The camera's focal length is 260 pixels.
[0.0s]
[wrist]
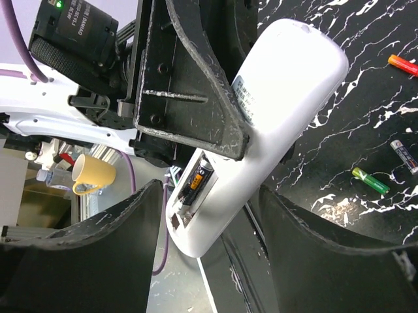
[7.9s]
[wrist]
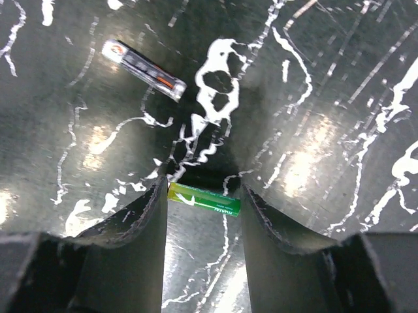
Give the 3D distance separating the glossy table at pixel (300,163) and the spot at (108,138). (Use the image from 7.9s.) 11.4 cm.
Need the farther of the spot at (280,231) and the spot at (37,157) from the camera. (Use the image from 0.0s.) The spot at (37,157).
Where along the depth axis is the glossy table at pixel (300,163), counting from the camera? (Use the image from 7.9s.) 15.3 cm.
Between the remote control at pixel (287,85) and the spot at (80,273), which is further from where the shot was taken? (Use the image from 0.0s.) The remote control at pixel (287,85).
